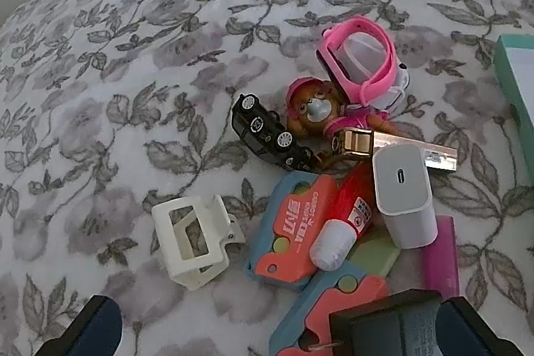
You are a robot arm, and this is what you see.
Prompt: The black plug adapter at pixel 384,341 stays where it is. Does the pink watch need to move up or down in the image to get there?
Response: down

Prompt: To land on the black plug adapter, should the white charger cube at pixel 404,195 move up or down on screen?
Response: down

Prompt: Horizontal centring check: should the black plug adapter move left or right, with the camera held still?
Response: left

